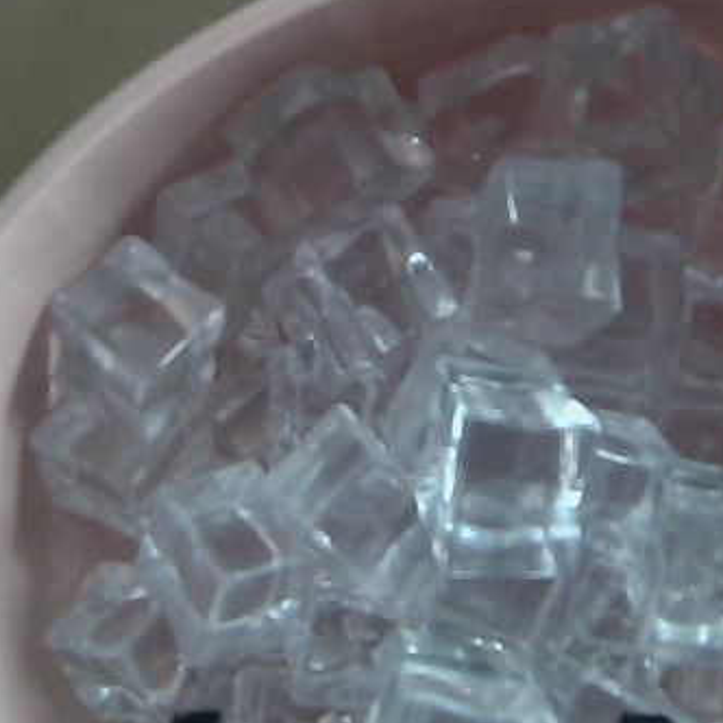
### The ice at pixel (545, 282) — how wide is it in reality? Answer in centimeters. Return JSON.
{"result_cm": 2.2}

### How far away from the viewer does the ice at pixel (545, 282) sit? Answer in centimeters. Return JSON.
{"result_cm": 15.7}

